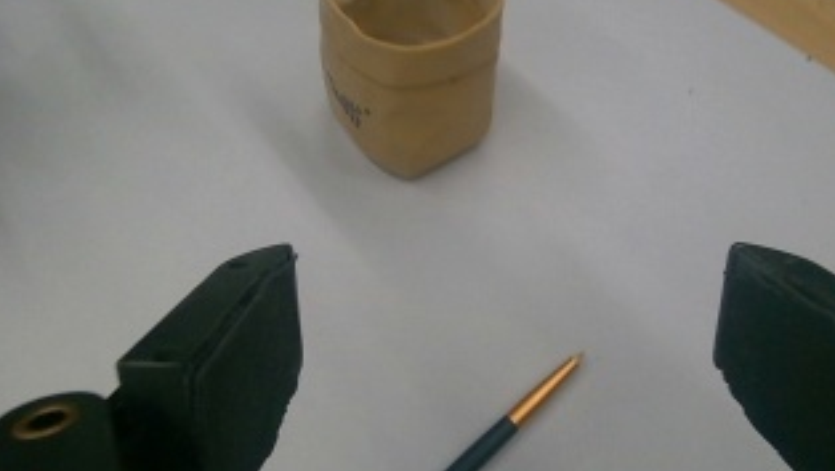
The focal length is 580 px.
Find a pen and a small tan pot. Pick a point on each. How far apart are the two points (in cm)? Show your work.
Pen: at (479, 453), depth ≈ 20.4 cm
Small tan pot: at (389, 102), depth ≈ 23.1 cm
Gap in the image plane ≈ 13.5 cm
Depth gap = 23.1 - 20.4 = 2.7 cm
Distance = √(gap in the image plane² + depth gap²) = √(13.5² + 2.7²) = 13.8 cm
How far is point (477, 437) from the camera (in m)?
0.212
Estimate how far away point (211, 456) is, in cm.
6.5
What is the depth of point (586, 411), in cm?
21.8
